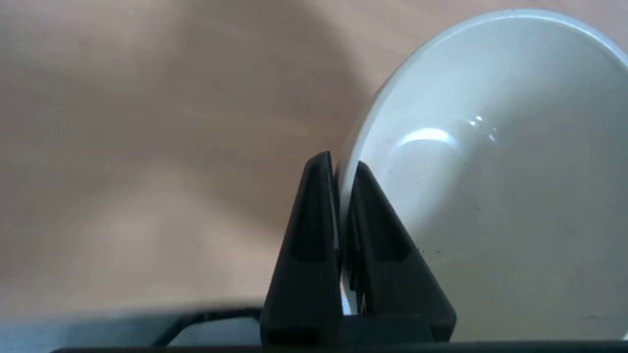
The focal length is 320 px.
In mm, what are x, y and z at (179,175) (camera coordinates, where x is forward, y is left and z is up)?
(151, 64, 3)

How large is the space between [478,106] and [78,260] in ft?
0.633

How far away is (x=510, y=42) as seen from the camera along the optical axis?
11.8 centimetres

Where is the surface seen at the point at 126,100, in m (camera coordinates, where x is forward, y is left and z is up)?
(0.142, 0.084, 0.036)

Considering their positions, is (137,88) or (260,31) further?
(260,31)

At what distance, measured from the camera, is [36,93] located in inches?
5.05

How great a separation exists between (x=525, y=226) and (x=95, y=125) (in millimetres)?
207

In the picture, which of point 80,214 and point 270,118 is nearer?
point 80,214

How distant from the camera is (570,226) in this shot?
0.148 m

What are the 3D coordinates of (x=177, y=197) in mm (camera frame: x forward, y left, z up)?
(153, 65, -8)

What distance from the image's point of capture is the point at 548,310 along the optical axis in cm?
14.2

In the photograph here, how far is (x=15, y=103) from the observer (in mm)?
126

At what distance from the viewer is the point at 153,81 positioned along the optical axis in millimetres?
149

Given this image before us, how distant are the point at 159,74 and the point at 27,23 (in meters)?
0.050

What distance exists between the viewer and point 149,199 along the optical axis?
14.8cm

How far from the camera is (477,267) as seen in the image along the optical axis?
0.161 meters

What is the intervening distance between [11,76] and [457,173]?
0.659 feet

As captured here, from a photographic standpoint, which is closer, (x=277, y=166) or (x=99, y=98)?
(x=99, y=98)

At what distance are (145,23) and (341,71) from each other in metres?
0.118

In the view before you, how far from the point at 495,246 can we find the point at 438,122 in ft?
0.231

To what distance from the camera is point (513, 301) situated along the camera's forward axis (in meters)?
0.149
